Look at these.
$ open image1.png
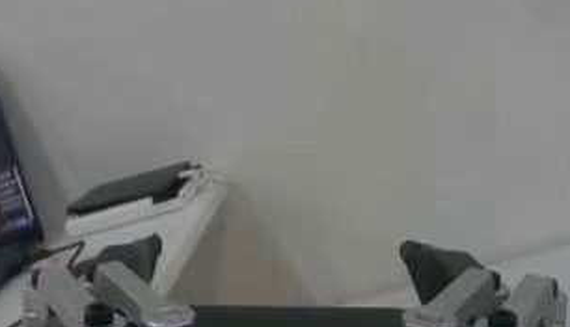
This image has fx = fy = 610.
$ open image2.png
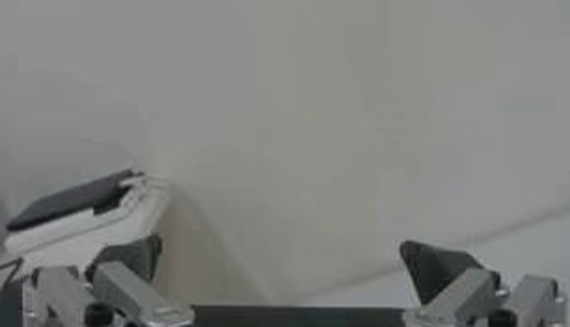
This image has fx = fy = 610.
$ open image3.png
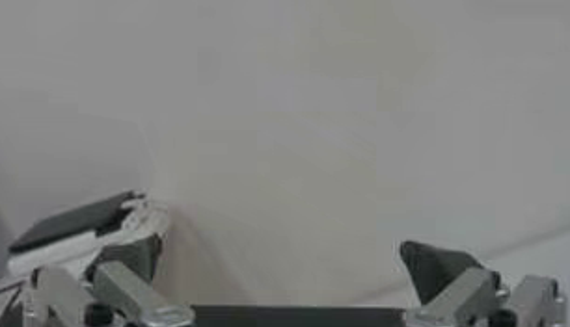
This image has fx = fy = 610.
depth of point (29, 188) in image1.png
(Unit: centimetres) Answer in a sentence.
It's 82.3 cm away.
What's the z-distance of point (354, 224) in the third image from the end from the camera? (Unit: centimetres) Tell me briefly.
About 74.6 cm.
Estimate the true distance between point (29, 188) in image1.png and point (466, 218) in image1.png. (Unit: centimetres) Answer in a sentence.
The distance is about 56.5 cm.
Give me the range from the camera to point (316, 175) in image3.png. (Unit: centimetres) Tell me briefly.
Roughly 71.4 cm from the viewpoint.
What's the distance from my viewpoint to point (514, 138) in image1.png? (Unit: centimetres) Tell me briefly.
Looks like 67.6 cm.
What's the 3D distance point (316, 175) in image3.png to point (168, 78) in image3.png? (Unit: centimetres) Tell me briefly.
20.3 cm
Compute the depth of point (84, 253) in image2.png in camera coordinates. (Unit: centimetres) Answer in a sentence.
Point (84, 253) in image2.png sits about 62.9 cm away.
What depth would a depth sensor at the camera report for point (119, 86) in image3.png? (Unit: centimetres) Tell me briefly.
Roughly 70.5 cm from the viewpoint.
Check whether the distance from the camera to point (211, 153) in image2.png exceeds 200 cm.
no
